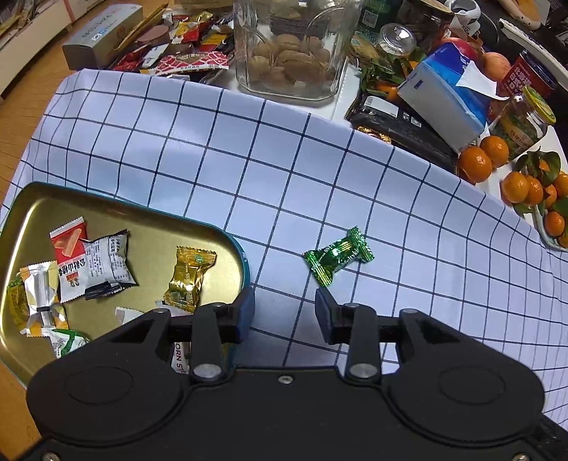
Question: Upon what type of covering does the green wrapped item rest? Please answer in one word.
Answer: Cloth

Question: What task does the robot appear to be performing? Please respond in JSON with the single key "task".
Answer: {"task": "moving small wrapped items between the tray and the cloth"}

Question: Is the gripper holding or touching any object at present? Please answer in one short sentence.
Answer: The gripper does not appear to be holding anything.

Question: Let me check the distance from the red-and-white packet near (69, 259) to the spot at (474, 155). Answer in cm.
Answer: 43.1 centimetres

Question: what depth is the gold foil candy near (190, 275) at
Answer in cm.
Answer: 19.2 centimetres

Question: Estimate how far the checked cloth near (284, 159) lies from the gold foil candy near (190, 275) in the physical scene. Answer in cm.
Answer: 12.8 centimetres

